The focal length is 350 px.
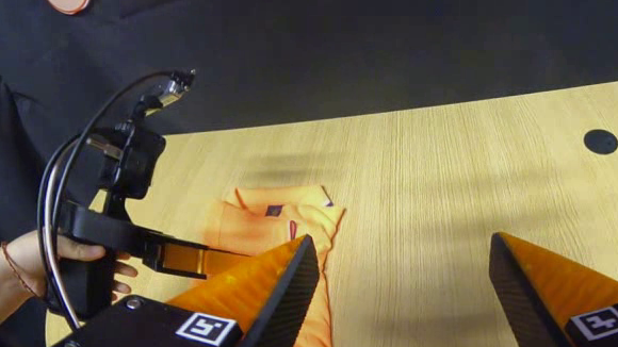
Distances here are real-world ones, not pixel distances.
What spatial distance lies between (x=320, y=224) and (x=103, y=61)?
1.940 ft

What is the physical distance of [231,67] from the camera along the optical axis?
1.778 feet

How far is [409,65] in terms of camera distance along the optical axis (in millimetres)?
459

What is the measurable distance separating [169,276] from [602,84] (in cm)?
78.0

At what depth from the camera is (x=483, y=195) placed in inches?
15.26

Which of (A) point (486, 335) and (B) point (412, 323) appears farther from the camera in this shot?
(B) point (412, 323)

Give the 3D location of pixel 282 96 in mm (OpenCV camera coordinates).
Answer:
(-48, -149, 579)

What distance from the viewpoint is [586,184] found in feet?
1.054

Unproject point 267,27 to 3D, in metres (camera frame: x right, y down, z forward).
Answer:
(-0.068, -0.231, 0.448)

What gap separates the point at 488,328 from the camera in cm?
27.8

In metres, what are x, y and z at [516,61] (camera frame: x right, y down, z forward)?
(0.298, -0.177, 0.402)

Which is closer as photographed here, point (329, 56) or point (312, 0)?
point (312, 0)

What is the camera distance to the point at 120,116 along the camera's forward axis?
78.2 cm

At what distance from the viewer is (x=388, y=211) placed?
0.434m

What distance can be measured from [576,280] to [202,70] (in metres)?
0.603

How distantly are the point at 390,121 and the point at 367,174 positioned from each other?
0.411ft

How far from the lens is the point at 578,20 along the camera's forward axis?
30.5 centimetres

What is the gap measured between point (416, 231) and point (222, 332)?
0.349m

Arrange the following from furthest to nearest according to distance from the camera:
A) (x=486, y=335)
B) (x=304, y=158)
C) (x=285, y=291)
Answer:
(x=304, y=158), (x=486, y=335), (x=285, y=291)

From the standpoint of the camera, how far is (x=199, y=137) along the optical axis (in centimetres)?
72.6

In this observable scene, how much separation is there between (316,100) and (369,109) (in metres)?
0.092

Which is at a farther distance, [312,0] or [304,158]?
[304,158]

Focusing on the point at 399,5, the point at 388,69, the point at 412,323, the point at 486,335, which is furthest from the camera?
the point at 388,69
